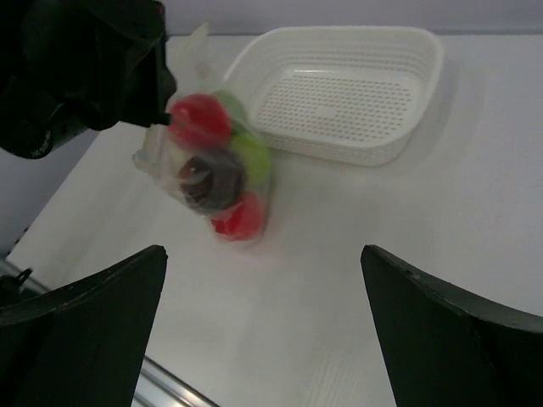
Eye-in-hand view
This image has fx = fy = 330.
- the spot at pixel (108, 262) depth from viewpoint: 60.9 cm
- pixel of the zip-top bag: (204, 182)
